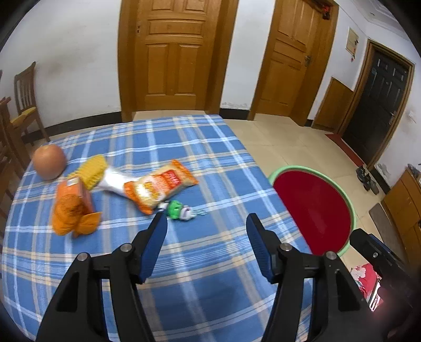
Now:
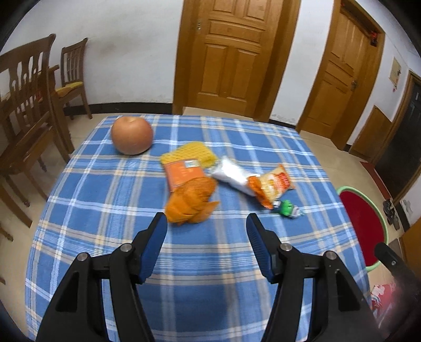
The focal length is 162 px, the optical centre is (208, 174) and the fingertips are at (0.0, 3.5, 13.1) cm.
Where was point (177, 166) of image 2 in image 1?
[62, 186]
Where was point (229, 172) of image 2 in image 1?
[111, 182]
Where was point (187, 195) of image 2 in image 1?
[58, 212]
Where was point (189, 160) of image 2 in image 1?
[72, 178]
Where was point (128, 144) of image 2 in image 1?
[45, 171]
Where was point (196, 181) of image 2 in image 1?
[62, 199]
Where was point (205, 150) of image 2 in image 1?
[101, 163]
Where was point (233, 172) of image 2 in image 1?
[115, 180]
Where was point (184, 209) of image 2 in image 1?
[60, 225]
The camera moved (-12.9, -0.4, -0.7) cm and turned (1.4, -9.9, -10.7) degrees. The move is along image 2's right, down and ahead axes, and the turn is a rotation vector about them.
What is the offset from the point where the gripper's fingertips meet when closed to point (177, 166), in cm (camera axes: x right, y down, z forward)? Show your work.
Same point in image 1: (62, 186)
Lens distortion: too large to triangulate
Estimated depth: about 18.7 cm
Right of the camera = (x - centre x) * depth / focal length = (177 - 208) * 18.7 / 162 = -3.6 cm
Down from the camera = (y - centre y) * depth / focal length = (166 - 174) * 18.7 / 162 = -0.9 cm
Offset = (right, down, depth) - fingertips = (-3.6, -0.9, 18.7) - (0.0, 3.5, 13.1) = (-3.6, -4.4, 5.6) cm
If I closed now, would that point be between the fingertips? no
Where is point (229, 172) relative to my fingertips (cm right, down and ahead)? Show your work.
Same point in image 1: (111, 182)
Lens distortion: too large to triangulate
Estimated depth: about 22.2 cm
Right of the camera = (x - centre x) * depth / focal length = (229 - 208) * 22.2 / 162 = 2.9 cm
Down from the camera = (y - centre y) * depth / focal length = (172 - 174) * 22.2 / 162 = -0.3 cm
Offset = (right, down, depth) - fingertips = (2.9, -0.3, 22.2) - (0.0, 3.5, 13.1) = (2.9, -3.8, 9.1) cm
If I closed now, would that point be between the fingertips? no
